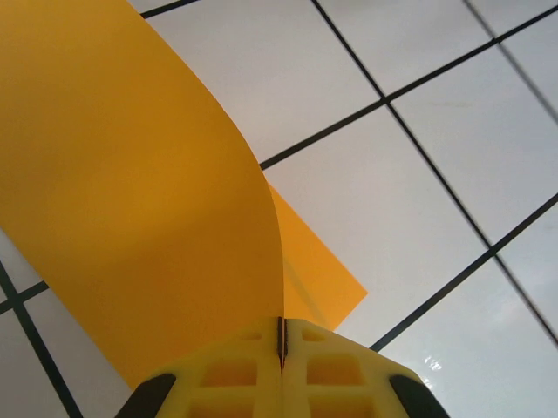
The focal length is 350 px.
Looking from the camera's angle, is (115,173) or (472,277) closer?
(115,173)

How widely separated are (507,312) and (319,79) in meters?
0.157

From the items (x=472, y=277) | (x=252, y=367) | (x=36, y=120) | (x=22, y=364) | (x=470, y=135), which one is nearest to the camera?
(x=252, y=367)

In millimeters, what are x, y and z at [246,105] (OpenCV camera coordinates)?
(-16, -54, 175)

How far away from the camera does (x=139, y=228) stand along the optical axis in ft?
0.492

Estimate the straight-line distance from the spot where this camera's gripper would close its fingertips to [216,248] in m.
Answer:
0.069

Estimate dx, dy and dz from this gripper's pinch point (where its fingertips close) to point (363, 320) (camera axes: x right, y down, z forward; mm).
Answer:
(38, 16, 66)

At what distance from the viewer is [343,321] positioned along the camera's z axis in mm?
158

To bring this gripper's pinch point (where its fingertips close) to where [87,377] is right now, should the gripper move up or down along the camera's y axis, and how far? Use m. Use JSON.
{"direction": "down", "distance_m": 0.031}

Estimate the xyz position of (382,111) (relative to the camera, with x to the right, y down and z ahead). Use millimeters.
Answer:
(58, -55, 191)

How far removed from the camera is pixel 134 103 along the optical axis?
164 millimetres

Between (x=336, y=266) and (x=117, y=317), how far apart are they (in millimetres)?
98

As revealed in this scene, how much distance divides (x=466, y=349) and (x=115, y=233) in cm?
17.2

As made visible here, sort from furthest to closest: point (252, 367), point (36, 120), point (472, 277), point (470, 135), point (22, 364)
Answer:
point (470, 135) > point (472, 277) > point (36, 120) > point (22, 364) > point (252, 367)

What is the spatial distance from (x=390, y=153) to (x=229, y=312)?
11.6 cm

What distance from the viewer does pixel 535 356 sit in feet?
0.564

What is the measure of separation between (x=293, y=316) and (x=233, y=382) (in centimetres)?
8.2

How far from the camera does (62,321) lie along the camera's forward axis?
136 mm

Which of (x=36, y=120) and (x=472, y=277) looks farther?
(x=472, y=277)

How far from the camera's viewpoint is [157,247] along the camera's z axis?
0.490 feet

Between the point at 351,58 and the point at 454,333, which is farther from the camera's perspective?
the point at 351,58

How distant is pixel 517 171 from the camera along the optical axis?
19.9cm

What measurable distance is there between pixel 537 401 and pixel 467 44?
0.204 m

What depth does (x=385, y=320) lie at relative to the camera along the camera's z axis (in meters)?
0.162

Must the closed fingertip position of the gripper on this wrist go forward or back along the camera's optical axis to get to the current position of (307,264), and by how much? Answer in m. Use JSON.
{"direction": "forward", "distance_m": 0.067}

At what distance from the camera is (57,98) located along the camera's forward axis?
0.518ft

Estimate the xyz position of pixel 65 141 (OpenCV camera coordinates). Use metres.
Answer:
(-0.095, -0.031, 0.154)
